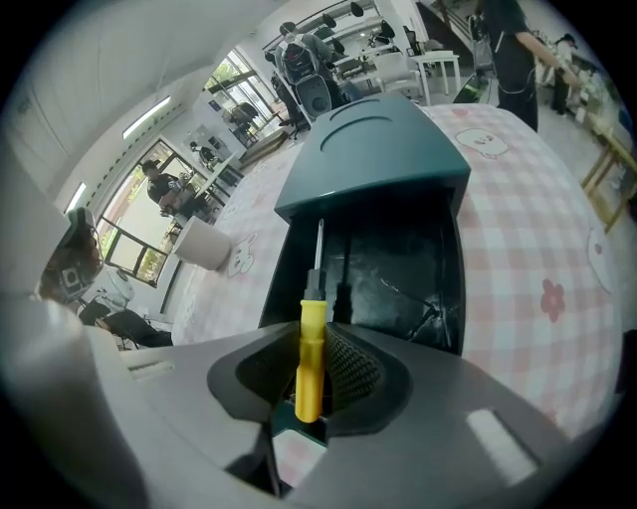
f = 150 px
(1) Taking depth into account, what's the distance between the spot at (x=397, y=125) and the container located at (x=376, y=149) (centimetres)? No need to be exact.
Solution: 4 cm
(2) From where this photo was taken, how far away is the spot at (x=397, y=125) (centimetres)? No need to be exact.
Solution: 10 cm
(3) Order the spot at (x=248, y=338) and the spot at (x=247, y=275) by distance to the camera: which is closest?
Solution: the spot at (x=248, y=338)
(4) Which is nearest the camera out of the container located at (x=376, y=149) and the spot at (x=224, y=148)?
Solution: the container located at (x=376, y=149)
